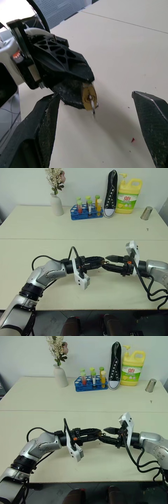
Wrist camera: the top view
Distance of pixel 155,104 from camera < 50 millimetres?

No.

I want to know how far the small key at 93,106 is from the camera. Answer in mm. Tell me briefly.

The depth is 118 millimetres.

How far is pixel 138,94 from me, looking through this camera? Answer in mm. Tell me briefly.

Roughly 94 millimetres from the viewpoint.

